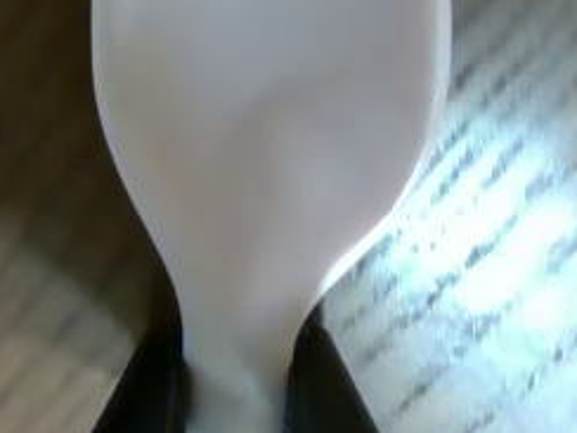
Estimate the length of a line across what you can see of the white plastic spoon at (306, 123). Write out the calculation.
Physical span ≈ 3.4 cm
Opposite edges: (102, 123), (433, 123)
Apparent span = 433 - 102 = 331 px
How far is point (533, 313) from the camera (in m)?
0.09
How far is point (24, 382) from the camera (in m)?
0.10
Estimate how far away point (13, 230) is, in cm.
8.7
